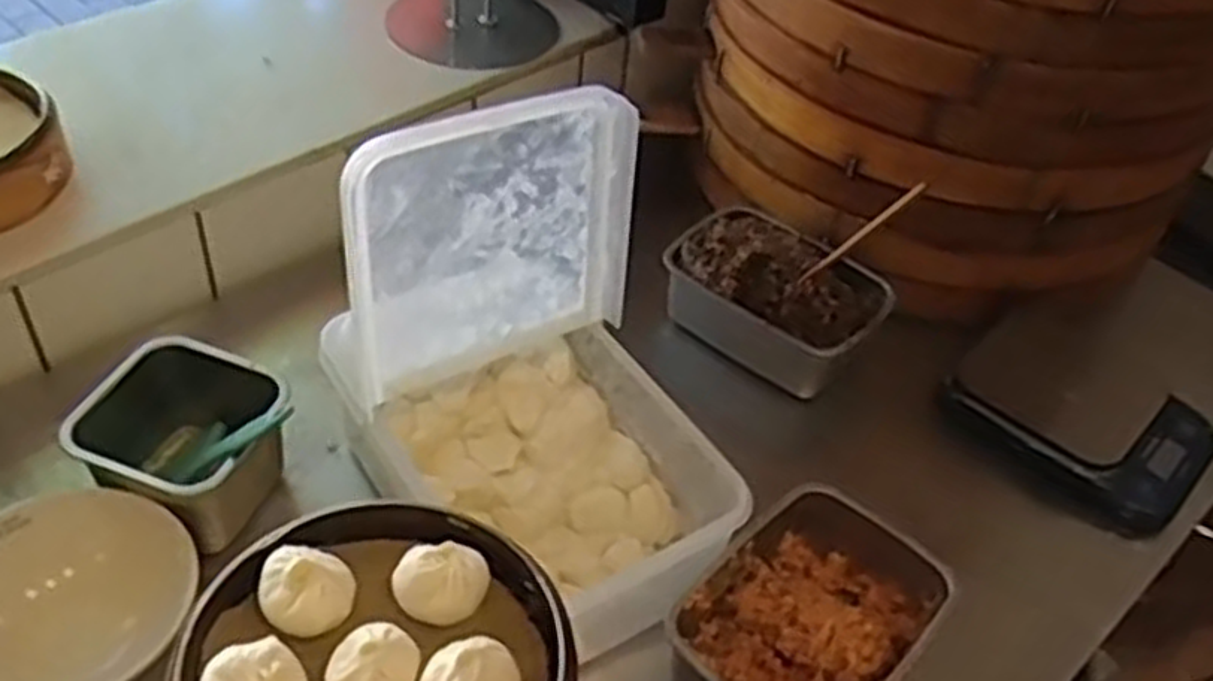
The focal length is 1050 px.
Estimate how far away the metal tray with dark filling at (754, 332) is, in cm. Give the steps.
Edges: (671, 242), (855, 347)
Actual size ≈ 19.0 cm
Size in the image = √((855 - 671)² + (347 - 242)²) = 212 px
Depth = focal length · actual size / size in the image = 1050 · 19.0 / 212 = 94.1 cm
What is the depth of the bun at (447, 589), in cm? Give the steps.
Edges: (390, 580), (491, 580)
Actual size ≈ 5.0 cm
Size in the image = 491 - 390 = 101 px
Depth = focal length · actual size / size in the image = 1050 · 5.0 / 101 = 52.0 cm
